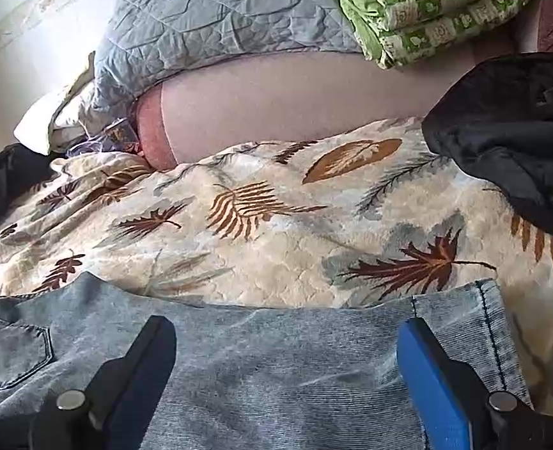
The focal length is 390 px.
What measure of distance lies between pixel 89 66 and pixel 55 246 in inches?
21.71

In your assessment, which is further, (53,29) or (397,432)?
(53,29)

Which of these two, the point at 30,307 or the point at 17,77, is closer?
the point at 30,307

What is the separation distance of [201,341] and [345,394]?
0.139 meters

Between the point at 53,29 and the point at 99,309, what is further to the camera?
the point at 53,29

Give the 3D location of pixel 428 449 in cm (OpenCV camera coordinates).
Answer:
(8.2, 12.4, 17.9)

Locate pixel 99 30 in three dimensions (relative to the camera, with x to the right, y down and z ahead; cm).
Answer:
(-53.0, -57.4, 98.0)

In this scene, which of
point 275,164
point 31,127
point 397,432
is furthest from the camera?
point 31,127

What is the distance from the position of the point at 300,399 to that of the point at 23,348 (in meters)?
0.307

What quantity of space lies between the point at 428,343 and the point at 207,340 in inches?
9.66

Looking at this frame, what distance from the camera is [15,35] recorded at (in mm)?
1012

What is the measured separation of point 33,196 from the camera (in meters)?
0.843

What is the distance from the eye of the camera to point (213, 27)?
2.205 ft

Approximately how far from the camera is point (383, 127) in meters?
0.657

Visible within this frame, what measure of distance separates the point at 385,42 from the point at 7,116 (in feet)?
4.354

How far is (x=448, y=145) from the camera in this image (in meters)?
0.429

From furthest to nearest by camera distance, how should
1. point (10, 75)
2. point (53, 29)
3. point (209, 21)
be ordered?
point (10, 75)
point (53, 29)
point (209, 21)

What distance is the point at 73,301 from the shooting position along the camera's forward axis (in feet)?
1.288

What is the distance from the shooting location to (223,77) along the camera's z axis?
0.735 meters

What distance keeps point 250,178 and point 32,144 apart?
2.167 feet

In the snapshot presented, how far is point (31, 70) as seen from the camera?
42.21 inches

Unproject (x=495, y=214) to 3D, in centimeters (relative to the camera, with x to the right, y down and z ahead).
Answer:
(21.8, -1.0, 34.9)

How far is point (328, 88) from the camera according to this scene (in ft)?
2.243
